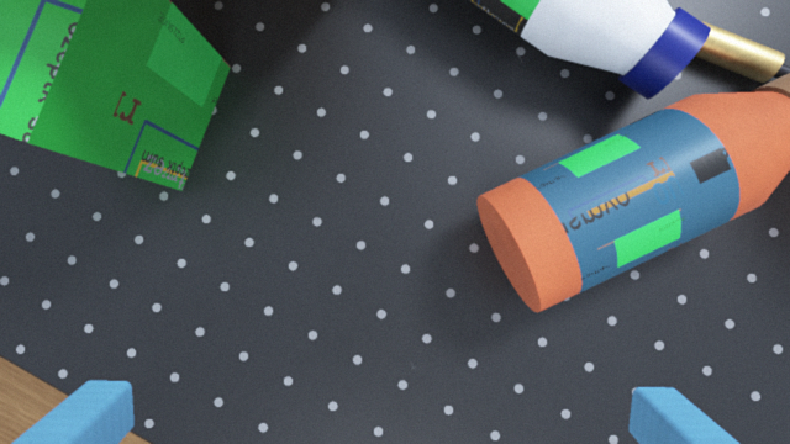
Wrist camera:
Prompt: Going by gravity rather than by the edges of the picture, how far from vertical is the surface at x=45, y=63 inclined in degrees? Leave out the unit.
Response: 90

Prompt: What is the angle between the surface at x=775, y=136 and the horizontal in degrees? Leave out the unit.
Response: 23

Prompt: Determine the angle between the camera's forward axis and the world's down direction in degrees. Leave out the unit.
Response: 5

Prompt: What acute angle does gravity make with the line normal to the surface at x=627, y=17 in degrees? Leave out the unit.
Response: 30

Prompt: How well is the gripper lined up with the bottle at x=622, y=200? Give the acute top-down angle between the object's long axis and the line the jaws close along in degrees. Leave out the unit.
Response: 27

